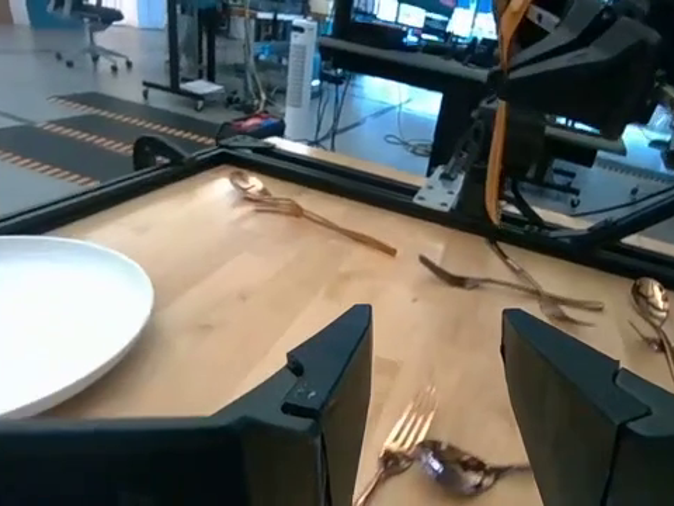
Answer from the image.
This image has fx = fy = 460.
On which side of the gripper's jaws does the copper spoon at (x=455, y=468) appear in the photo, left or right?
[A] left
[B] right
[B] right
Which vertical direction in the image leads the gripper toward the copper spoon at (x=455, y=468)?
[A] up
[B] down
[B] down
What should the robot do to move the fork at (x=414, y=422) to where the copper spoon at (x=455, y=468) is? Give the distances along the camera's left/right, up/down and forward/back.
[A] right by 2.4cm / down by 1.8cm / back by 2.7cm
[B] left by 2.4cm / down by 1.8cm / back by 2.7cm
[A] right by 2.4cm / down by 1.8cm / back by 2.7cm
